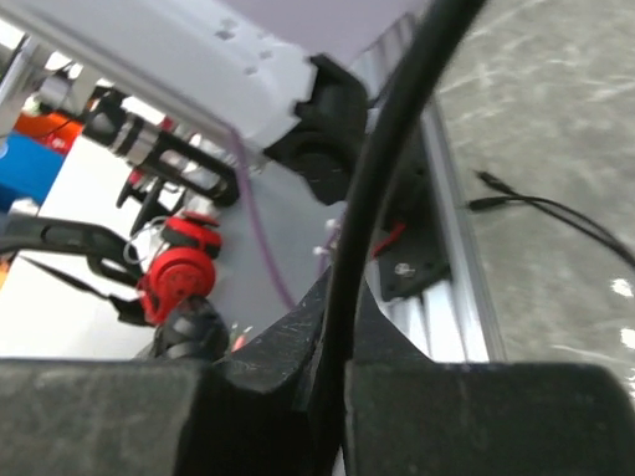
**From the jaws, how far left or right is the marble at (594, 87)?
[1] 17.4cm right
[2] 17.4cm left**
1

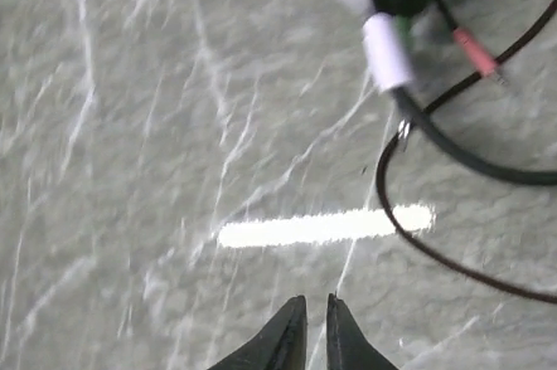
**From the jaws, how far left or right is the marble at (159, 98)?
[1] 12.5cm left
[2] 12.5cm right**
1

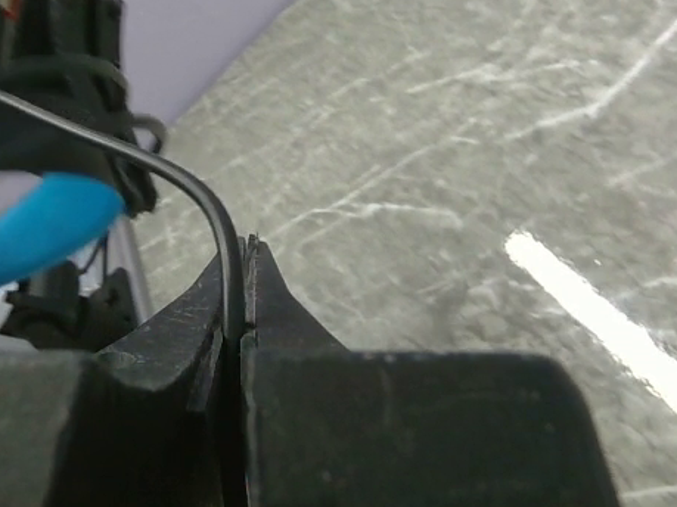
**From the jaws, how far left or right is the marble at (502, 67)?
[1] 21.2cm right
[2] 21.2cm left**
1

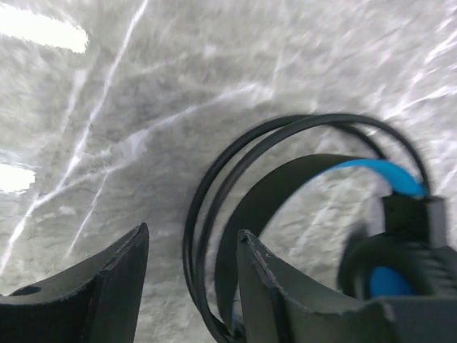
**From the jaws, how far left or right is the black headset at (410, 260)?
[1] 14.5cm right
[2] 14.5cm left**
1

